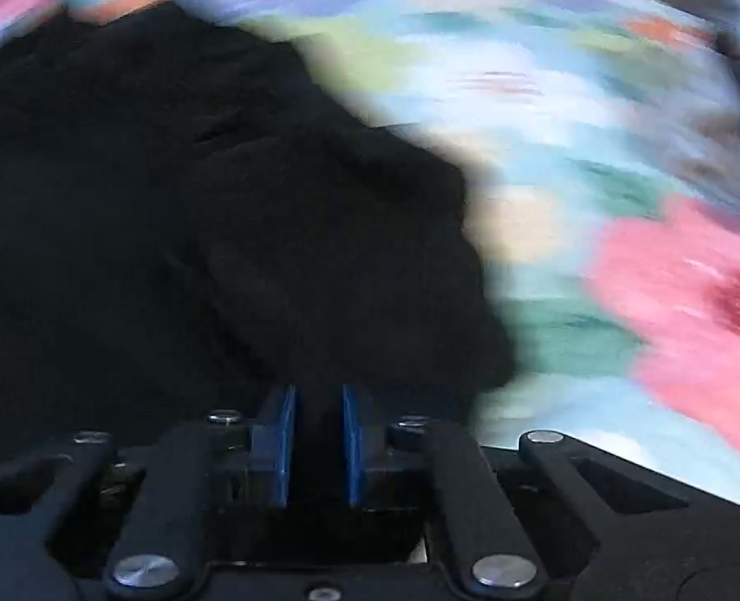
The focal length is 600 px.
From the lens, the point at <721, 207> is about 0.303 m away.
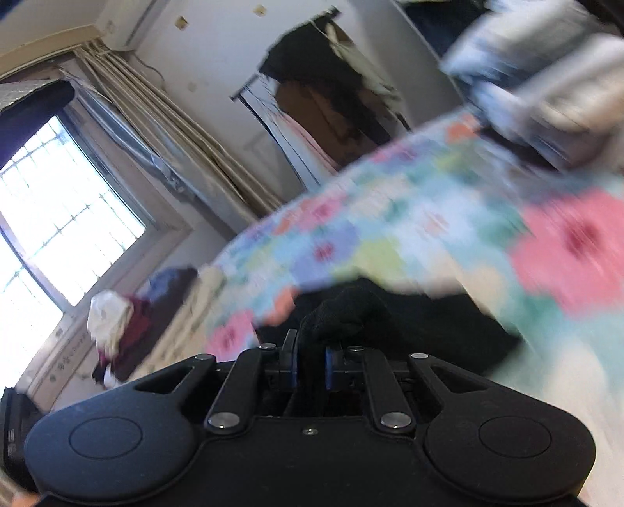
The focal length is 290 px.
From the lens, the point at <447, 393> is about 0.063 m away.
